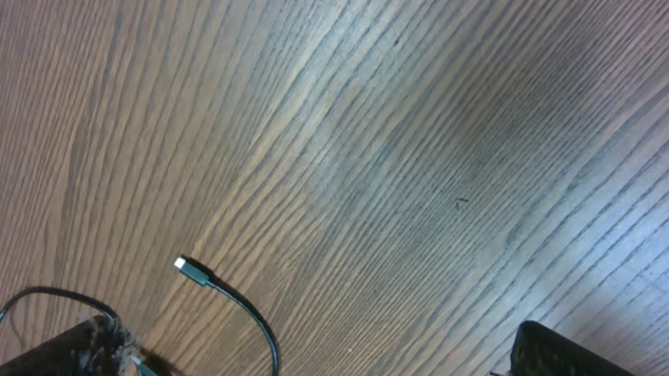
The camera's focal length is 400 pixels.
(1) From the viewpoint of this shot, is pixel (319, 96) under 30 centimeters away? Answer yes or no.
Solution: Yes.
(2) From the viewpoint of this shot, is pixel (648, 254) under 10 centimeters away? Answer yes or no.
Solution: No.
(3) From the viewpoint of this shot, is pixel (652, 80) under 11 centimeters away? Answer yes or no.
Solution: No.
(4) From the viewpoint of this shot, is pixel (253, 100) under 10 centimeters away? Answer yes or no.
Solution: No.
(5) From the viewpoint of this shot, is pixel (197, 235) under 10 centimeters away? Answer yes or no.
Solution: No.
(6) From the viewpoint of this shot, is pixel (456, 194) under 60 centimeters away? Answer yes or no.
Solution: Yes.
